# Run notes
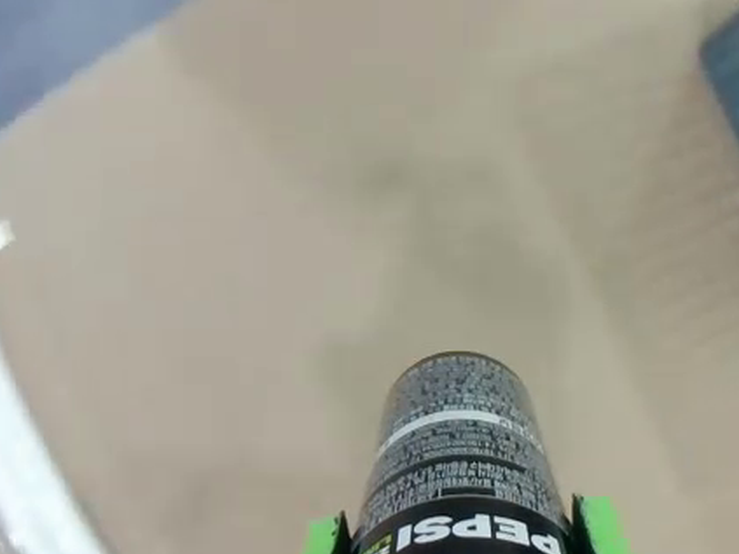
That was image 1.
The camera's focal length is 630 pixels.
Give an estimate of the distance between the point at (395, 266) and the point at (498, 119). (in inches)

4.5

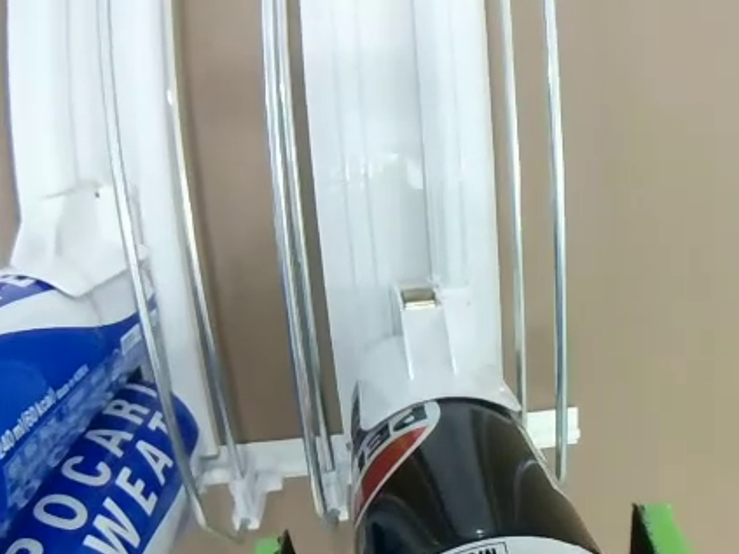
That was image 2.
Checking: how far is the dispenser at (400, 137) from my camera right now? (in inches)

8.8

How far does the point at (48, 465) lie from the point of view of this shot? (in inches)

5.5

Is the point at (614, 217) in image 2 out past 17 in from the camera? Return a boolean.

false

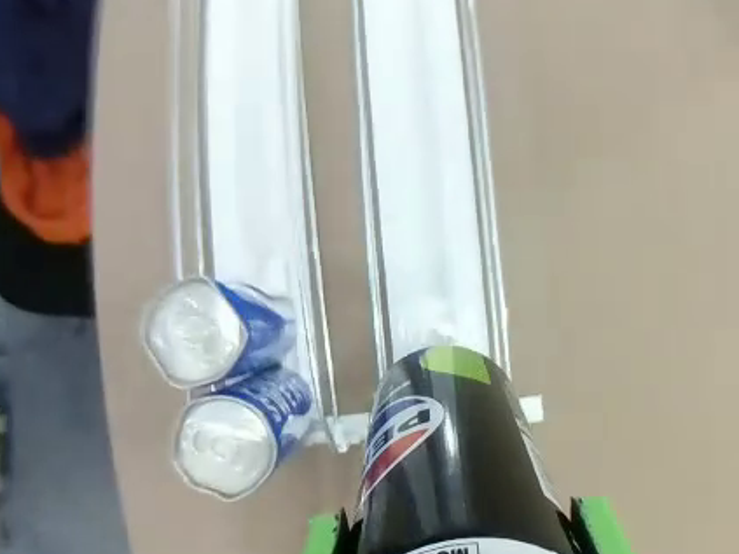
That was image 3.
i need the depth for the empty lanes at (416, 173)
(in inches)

16.8

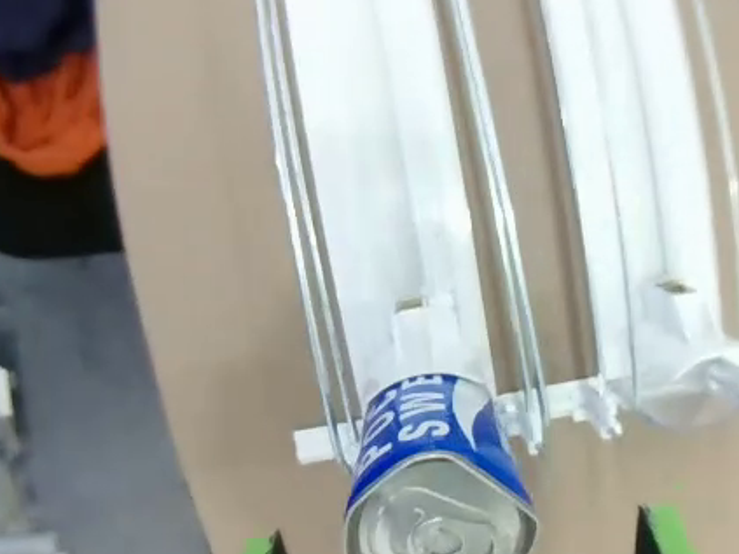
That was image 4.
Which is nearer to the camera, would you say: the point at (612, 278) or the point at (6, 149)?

point at (612, 278)

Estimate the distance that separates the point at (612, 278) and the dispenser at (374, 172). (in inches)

4.7

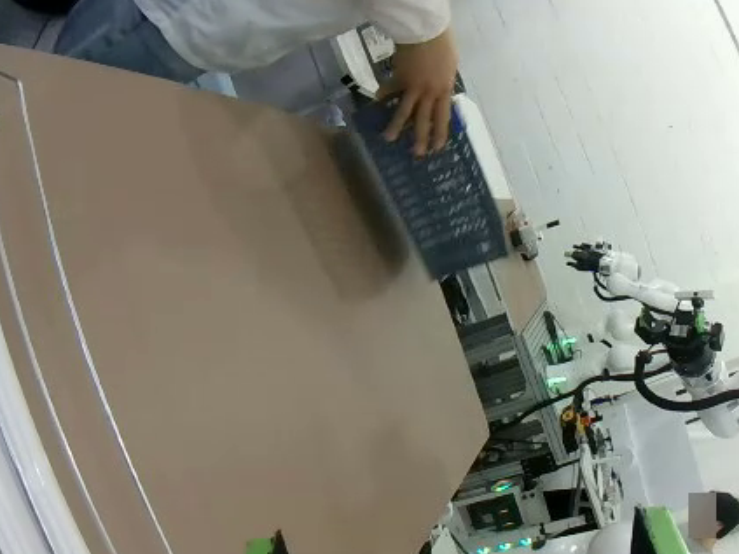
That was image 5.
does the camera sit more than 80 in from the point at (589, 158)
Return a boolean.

true

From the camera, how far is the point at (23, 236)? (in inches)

15.3

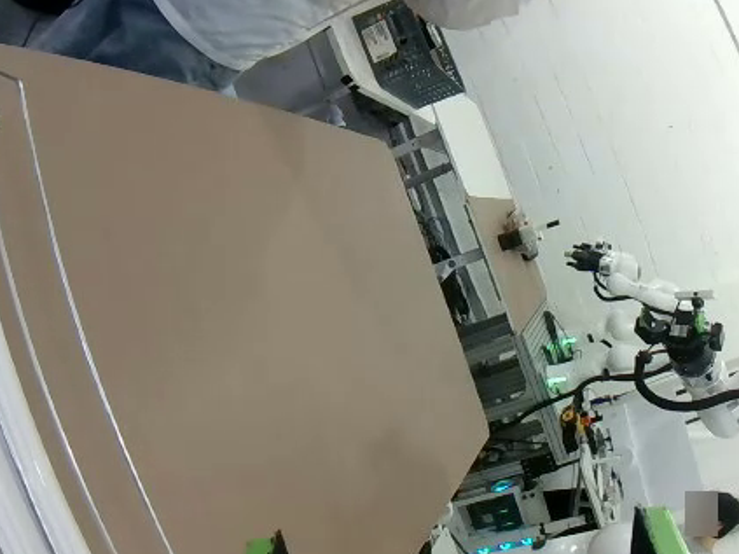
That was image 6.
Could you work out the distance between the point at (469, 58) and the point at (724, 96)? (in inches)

66.0

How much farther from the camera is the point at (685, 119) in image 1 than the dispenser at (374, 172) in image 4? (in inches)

4.1

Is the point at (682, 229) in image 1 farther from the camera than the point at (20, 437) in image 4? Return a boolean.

false

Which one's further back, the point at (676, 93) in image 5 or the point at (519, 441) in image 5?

point at (676, 93) in image 5

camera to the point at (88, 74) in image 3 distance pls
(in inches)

33.2

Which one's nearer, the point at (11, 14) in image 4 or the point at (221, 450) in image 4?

point at (221, 450) in image 4

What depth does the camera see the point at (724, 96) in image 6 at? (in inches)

134.7

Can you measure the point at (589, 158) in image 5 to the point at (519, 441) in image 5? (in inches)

79.9

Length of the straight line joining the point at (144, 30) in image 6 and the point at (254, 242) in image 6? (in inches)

15.0

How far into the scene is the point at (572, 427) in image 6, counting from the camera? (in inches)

104.6

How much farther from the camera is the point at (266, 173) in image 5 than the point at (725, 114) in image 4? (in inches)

17.9

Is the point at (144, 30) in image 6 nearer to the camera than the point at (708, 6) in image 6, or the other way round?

point at (144, 30) in image 6

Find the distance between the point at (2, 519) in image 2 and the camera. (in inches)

4.5

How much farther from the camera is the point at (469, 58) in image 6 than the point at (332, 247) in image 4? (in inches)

148.2

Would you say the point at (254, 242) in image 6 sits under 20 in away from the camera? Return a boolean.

false

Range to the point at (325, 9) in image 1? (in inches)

15.6

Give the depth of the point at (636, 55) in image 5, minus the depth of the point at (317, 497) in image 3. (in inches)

124.8

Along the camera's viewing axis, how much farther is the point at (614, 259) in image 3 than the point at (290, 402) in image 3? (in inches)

2.8

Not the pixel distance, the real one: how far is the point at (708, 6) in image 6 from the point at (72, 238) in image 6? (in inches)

160.4

